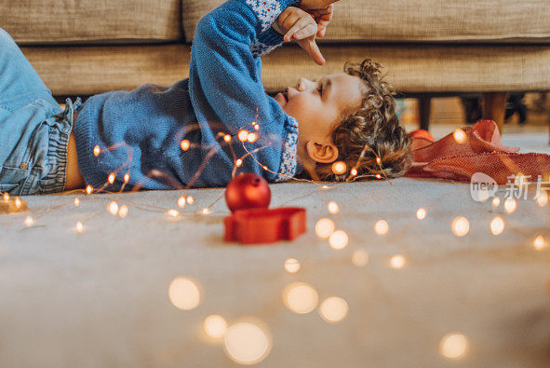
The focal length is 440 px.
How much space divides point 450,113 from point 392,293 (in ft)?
14.6

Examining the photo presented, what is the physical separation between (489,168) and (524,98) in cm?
295

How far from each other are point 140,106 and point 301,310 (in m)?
0.72

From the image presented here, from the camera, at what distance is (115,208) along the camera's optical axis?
715 millimetres

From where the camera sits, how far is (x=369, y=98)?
91 cm

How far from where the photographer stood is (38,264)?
47 cm

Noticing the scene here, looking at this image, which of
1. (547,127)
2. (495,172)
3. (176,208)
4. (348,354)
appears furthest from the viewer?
(547,127)

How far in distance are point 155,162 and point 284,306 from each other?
64cm

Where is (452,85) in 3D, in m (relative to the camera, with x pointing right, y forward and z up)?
(0.59, 1.44, 0.33)

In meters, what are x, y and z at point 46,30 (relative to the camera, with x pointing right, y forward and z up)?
(-0.69, 1.40, 0.47)

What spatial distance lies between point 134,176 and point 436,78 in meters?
1.03

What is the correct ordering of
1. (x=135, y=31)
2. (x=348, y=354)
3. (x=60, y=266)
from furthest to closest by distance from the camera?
(x=135, y=31) > (x=60, y=266) > (x=348, y=354)

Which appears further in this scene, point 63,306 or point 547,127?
point 547,127

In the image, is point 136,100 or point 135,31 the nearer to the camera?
point 136,100

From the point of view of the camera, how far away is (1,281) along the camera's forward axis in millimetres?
428

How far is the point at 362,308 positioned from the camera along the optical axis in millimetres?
351

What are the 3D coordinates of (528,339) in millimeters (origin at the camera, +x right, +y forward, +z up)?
(175, 296, -108)

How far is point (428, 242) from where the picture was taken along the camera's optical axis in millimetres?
502

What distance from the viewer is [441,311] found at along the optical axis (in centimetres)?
34

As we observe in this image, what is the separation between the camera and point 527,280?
1.26 ft

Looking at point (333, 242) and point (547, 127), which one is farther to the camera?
point (547, 127)

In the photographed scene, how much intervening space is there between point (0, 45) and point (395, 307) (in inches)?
43.2

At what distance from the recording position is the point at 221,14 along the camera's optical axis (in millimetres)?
887
